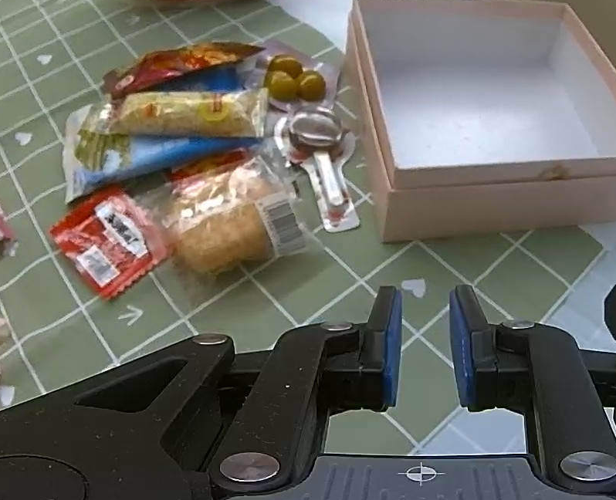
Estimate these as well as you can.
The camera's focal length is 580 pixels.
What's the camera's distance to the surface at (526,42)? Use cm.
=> Somewhere near 47.1 cm.
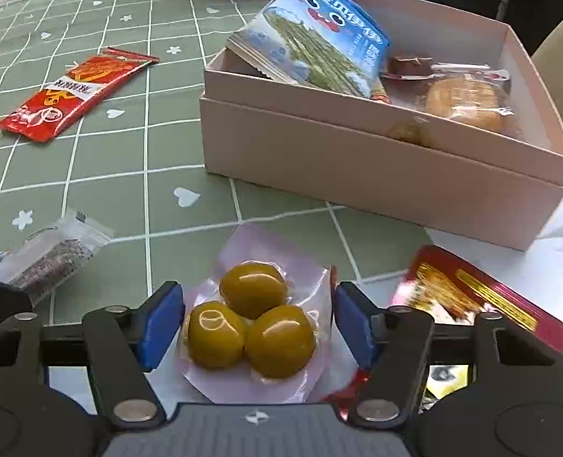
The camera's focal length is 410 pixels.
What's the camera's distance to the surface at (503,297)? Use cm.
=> Somewhere near 19.3 cm.
